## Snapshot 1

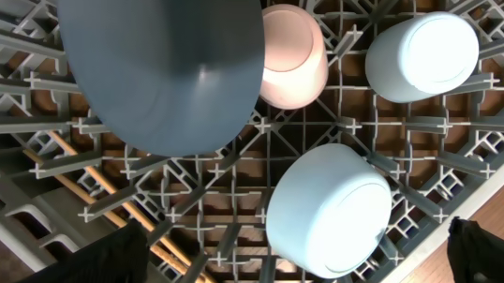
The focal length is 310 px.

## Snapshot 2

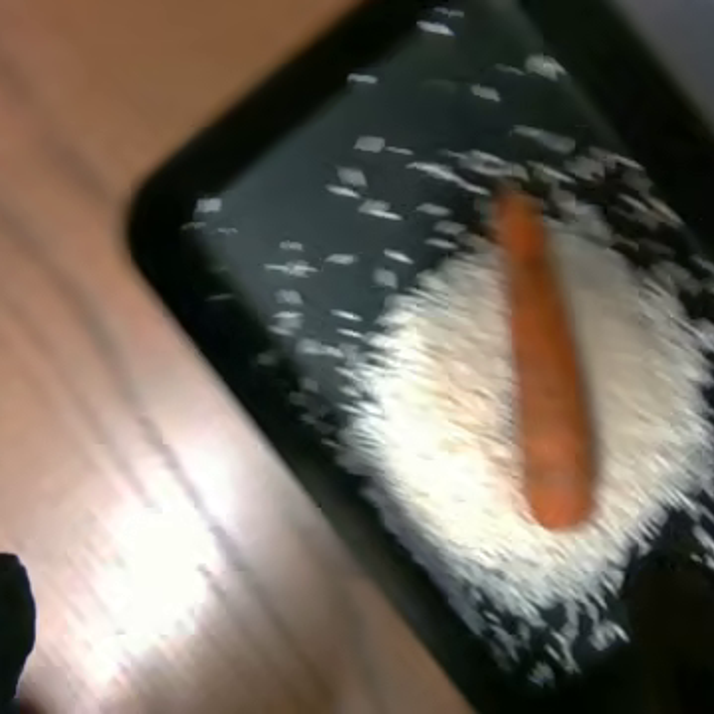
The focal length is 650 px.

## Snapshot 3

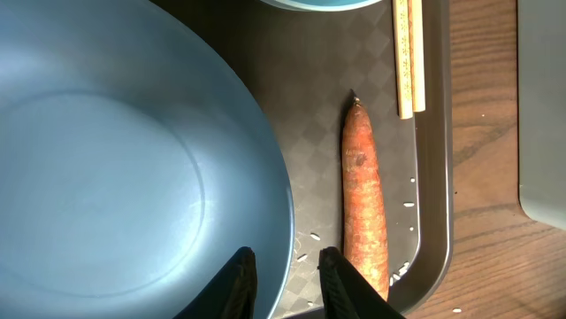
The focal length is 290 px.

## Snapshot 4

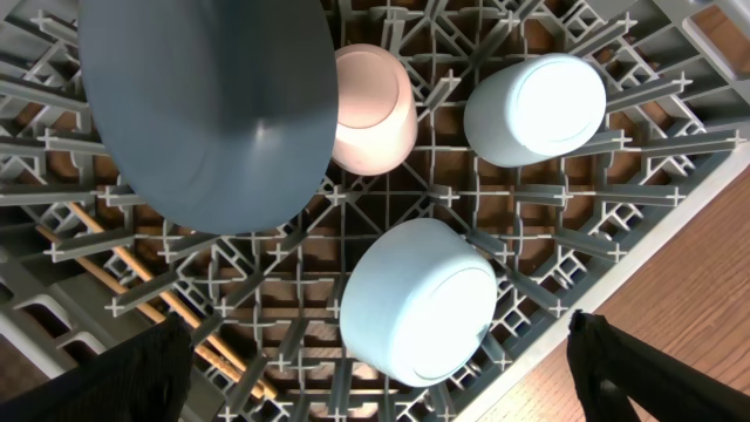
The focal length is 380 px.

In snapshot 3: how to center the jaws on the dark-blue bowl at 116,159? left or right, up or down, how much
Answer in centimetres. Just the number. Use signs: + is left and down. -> (8.8, -0.7)
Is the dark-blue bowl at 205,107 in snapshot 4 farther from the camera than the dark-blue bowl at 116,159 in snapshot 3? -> yes
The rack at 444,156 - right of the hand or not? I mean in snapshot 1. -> yes
